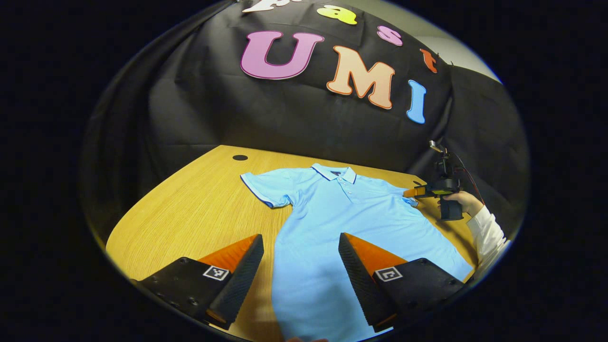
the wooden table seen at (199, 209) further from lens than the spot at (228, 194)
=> no
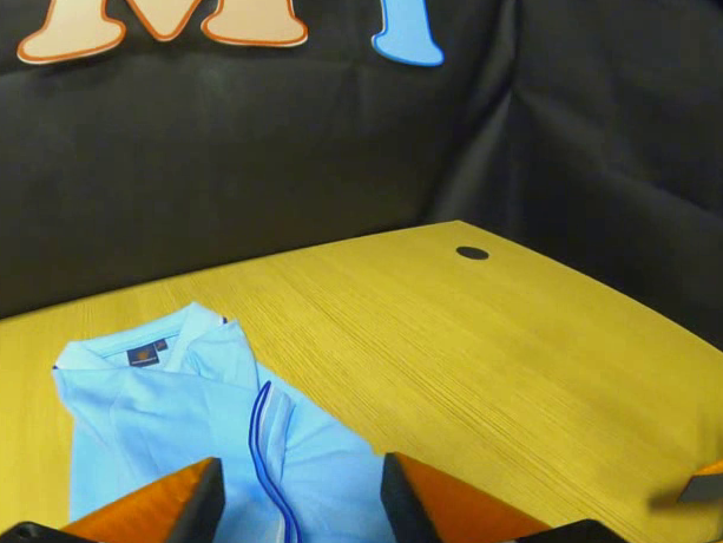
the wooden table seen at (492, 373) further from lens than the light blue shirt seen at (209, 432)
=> yes
